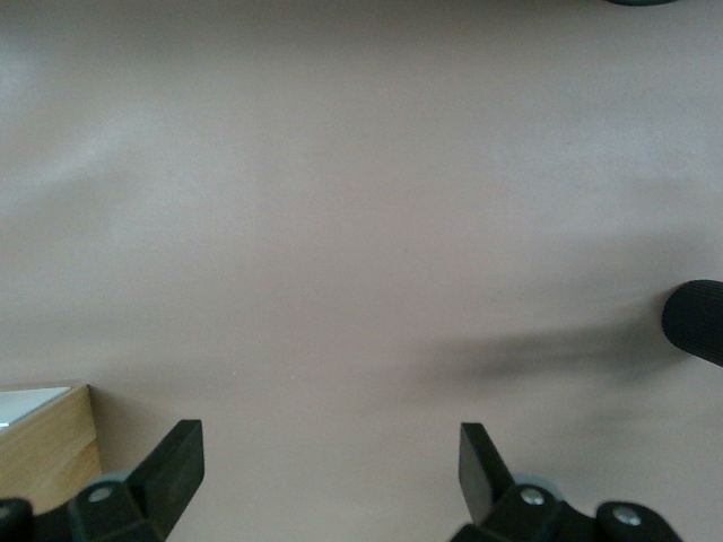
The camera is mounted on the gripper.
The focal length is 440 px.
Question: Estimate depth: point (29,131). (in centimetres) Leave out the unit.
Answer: 52.7

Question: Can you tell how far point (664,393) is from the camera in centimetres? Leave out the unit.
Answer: 57.8

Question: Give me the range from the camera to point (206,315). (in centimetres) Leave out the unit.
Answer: 56.0

